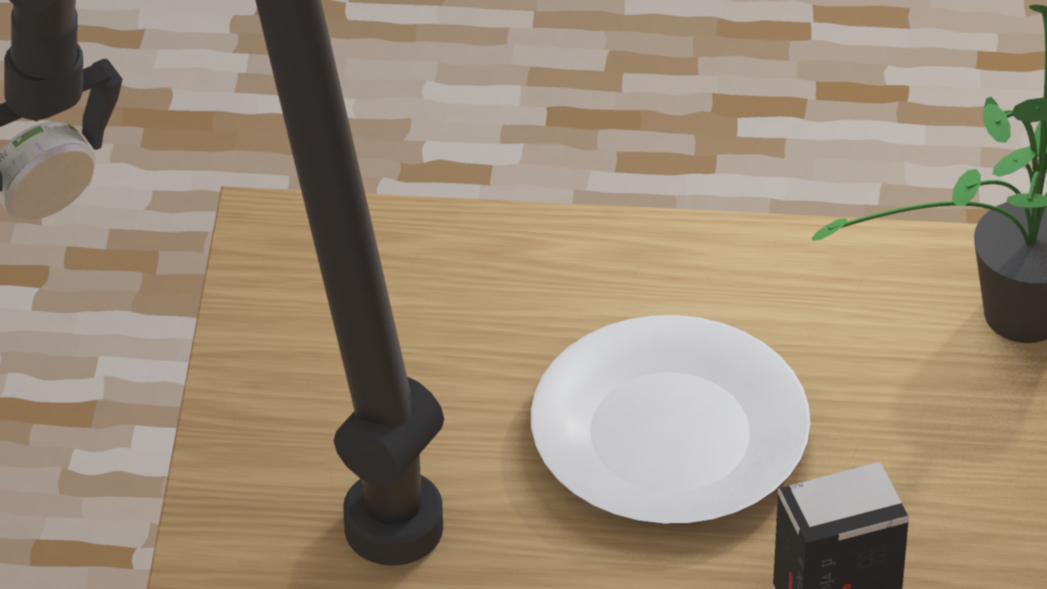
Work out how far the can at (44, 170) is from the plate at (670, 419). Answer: 1.9 feet
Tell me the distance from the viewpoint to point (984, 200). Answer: 15.0 feet
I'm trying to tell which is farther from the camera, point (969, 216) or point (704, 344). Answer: point (969, 216)
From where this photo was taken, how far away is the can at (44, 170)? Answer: 10.9 feet
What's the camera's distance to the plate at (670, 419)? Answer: 11.4 feet
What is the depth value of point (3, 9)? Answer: 15.8 feet
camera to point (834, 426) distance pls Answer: 11.4 feet
